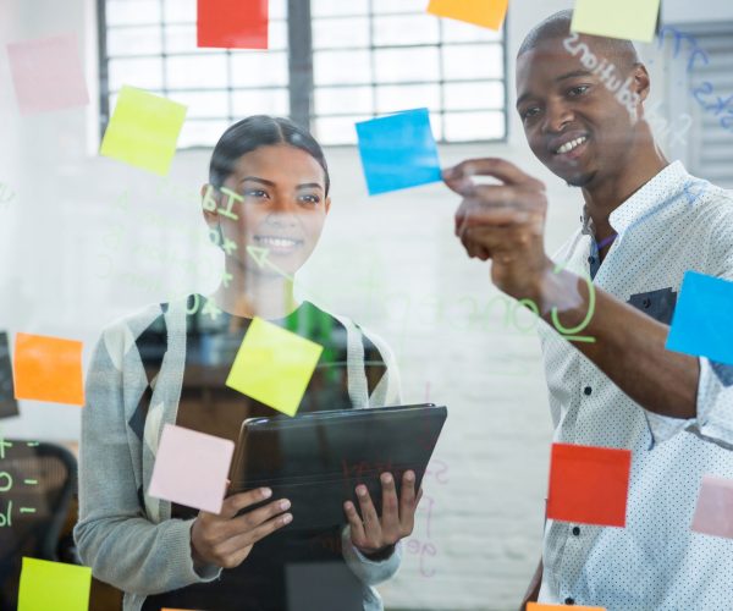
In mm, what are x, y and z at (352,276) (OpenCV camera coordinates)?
(-19, -39, 1212)

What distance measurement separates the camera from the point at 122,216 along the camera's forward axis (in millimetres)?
1255

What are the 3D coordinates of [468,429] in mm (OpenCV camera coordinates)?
(137, 166, 1208)

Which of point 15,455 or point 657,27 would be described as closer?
point 657,27

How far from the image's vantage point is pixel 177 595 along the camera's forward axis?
1257 mm

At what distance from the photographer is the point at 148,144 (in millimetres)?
1234

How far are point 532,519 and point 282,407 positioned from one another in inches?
14.5

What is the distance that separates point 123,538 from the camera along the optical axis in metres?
1.25

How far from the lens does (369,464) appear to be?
118cm

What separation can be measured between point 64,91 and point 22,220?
193 millimetres

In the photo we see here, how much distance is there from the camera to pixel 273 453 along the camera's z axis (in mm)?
1192

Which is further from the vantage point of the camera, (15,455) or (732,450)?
(15,455)

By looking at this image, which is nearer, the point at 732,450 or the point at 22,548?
the point at 732,450

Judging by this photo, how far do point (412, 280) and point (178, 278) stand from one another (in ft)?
1.06

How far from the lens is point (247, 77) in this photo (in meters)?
1.23

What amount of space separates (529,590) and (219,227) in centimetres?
66

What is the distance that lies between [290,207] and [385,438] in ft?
1.08

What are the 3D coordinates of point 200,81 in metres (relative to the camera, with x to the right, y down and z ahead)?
(-0.23, -0.31, 1.24)

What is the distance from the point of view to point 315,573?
1238 millimetres

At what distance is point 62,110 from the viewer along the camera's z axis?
49.6 inches

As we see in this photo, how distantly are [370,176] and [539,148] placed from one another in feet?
0.72
